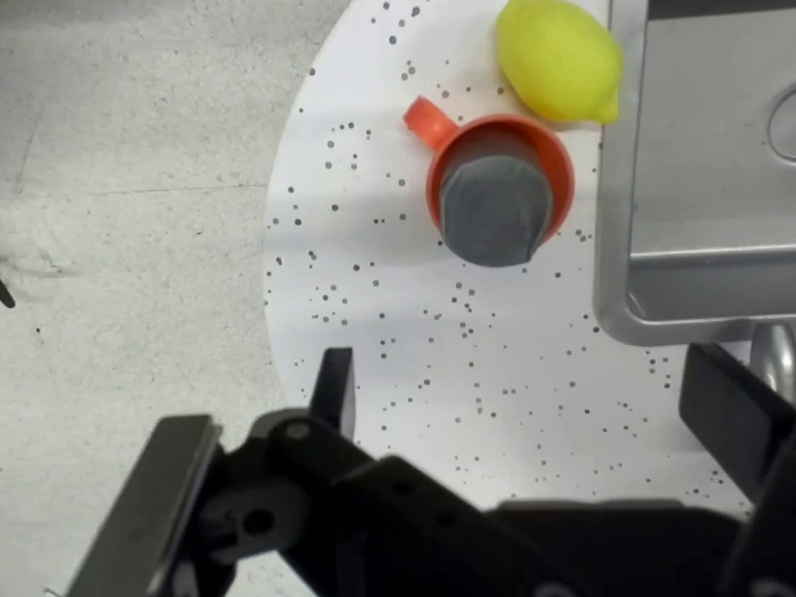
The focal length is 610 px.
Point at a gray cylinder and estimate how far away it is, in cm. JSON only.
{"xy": [495, 211], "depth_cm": 21.1}
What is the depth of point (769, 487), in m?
0.092
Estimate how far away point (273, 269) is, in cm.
29.8
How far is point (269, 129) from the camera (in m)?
0.808
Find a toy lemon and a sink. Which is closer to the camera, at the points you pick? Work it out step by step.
Toy lemon: pixel (557, 60), depth ≈ 22.7 cm
Sink: pixel (616, 240), depth ≈ 28.2 cm
Comparison: 22.7 < 28.2
Closer to the camera: toy lemon
